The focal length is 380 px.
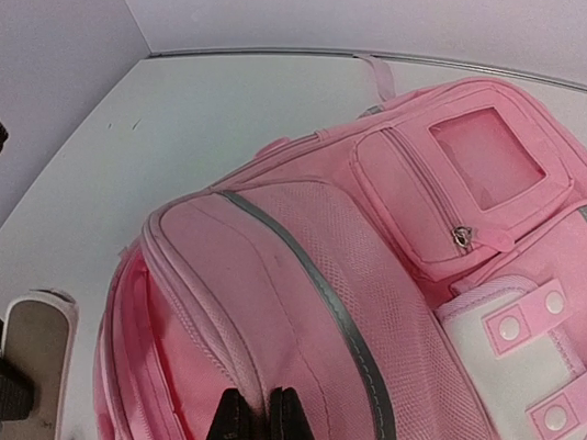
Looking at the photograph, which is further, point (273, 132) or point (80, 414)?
point (273, 132)

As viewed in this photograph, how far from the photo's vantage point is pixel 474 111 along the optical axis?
27.2 cm

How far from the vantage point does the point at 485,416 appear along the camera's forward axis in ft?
0.588

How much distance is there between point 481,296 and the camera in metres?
0.216

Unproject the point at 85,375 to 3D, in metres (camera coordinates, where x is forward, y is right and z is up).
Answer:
(0.322, -0.209, -0.160)

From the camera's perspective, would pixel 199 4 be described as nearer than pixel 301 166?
No

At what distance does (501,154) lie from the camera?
256 mm

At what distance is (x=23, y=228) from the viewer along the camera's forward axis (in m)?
0.479

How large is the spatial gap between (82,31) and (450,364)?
766 mm

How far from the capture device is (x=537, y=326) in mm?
201

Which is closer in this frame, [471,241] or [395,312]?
[395,312]

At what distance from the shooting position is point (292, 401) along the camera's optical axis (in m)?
0.083

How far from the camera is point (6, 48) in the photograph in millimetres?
448

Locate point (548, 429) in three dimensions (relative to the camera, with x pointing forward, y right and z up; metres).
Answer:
(0.171, 0.157, -0.127)

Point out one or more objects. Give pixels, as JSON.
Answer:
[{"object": "bag", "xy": [364, 279]}]

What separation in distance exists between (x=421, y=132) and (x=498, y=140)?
0.069 meters

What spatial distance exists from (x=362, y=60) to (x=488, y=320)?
0.433m

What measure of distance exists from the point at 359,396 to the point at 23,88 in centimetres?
67.6
